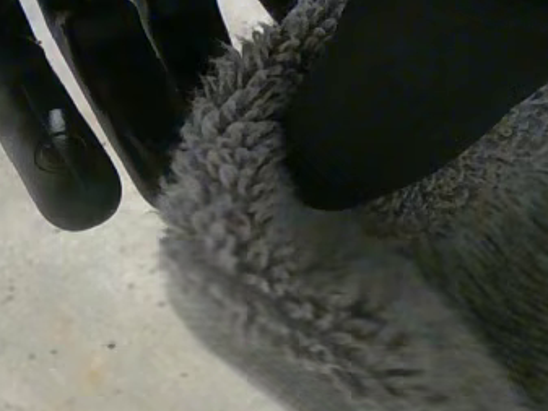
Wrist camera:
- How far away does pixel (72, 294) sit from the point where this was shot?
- Depth: 68.4 centimetres.
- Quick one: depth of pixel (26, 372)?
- 64.5 centimetres, roughly.
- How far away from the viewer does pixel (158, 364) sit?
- Looks like 63.1 centimetres.
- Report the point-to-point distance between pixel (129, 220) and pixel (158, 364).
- Approximately 17.7 centimetres.
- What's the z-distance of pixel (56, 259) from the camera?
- That's 71.2 centimetres.
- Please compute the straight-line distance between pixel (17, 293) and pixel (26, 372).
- My estimate is 9.5 centimetres.
